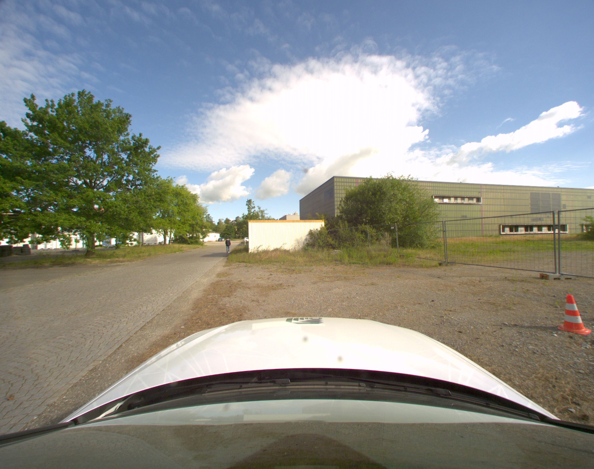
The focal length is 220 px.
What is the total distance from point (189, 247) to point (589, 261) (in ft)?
123

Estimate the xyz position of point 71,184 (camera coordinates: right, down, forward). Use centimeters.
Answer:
(-1530, -322, 1483)

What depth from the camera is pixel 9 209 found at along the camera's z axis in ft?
37.5

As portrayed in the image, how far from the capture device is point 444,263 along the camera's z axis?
31.7 feet

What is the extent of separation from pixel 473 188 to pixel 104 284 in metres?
50.8

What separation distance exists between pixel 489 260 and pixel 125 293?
14331 millimetres

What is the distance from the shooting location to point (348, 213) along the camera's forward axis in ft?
70.4

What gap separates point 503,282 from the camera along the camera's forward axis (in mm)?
6225

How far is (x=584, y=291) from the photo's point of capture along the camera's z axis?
4998mm

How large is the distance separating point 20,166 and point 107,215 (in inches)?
175

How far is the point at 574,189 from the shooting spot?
46443mm

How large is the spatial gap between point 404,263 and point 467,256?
469 cm

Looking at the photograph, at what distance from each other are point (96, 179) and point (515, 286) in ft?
76.0

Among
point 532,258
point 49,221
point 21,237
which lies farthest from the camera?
point 21,237

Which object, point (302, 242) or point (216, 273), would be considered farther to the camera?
point (302, 242)

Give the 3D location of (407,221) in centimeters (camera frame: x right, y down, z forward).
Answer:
(908, -101, 1893)

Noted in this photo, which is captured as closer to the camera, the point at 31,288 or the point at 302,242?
the point at 31,288

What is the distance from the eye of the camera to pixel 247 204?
2824 inches

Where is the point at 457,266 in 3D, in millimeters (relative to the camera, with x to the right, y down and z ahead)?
(6603, 1382, 9412)

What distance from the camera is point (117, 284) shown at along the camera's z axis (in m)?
7.61

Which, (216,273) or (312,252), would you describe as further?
(312,252)

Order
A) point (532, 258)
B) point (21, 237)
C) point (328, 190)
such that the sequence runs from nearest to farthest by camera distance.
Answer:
point (532, 258), point (21, 237), point (328, 190)

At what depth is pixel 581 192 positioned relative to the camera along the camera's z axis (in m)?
47.0
